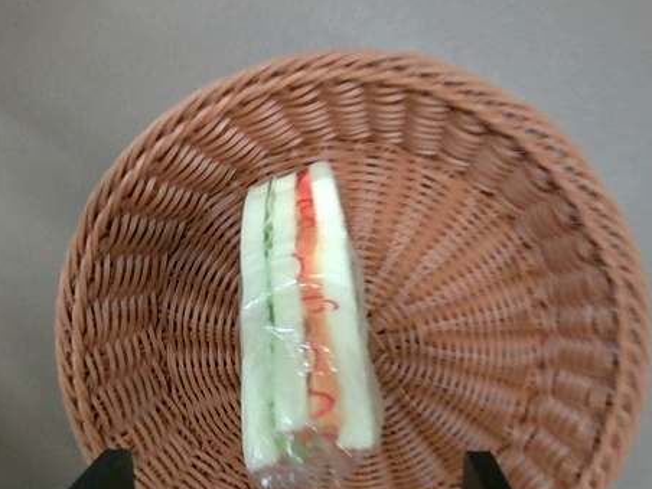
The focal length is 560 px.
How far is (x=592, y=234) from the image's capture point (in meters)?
0.256

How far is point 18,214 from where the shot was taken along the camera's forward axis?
332 millimetres

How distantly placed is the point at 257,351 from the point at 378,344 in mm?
106

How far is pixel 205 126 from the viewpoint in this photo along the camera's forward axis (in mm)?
270

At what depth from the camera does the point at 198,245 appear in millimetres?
317

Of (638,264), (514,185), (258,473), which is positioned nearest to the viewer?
(258,473)

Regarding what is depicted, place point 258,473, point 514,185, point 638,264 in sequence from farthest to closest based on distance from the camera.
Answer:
point 514,185 > point 638,264 > point 258,473

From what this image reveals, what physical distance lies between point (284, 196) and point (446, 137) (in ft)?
0.282

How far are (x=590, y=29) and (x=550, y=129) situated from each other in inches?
3.47

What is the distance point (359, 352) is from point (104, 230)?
0.461ft

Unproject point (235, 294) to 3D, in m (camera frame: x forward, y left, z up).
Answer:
(0.316, 0.051, -0.029)

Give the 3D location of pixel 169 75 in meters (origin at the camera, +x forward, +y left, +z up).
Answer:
(0.318, 0.086, 0.093)

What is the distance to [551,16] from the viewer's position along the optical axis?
0.990 ft

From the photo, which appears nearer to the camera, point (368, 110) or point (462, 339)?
point (368, 110)

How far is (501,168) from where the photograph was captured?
27.8 cm

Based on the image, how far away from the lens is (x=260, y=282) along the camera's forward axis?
0.809 ft

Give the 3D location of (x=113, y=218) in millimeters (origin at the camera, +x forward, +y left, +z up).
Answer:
(276, 103, 12)

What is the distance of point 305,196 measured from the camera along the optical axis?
0.896 ft

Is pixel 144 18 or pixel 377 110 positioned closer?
pixel 377 110

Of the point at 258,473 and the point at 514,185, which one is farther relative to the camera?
the point at 514,185

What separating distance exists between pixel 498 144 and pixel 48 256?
0.260 metres

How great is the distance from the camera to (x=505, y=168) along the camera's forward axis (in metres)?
0.277

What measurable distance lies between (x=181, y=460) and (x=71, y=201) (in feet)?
0.533
